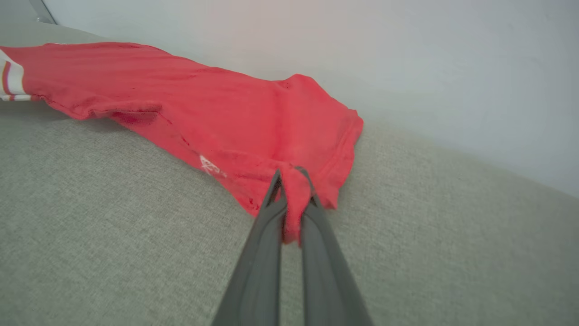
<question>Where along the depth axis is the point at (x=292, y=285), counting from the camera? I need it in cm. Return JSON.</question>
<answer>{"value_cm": 13.4}</answer>
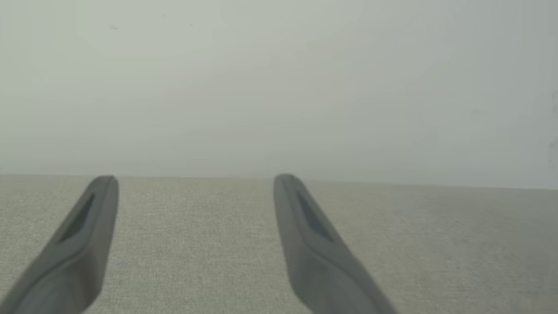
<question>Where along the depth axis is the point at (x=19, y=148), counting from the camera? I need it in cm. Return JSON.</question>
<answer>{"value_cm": 61.0}</answer>
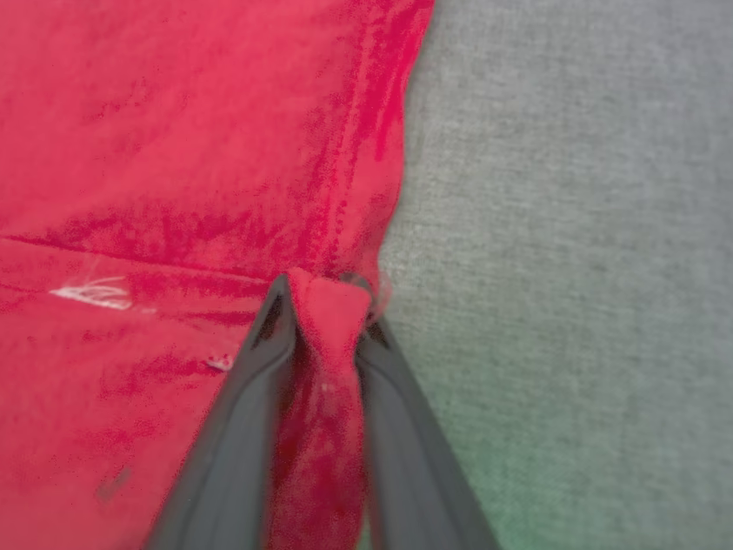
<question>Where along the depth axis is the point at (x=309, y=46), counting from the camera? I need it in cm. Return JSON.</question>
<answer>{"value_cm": 11.3}</answer>
